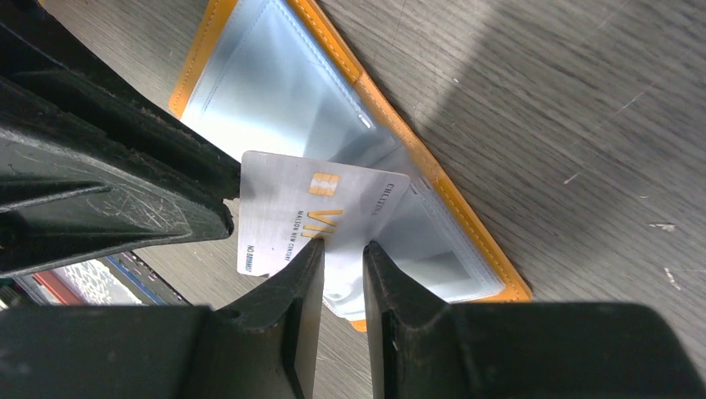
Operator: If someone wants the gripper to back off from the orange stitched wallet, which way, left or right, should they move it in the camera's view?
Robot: Right
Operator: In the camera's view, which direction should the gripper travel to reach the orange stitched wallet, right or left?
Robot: Left
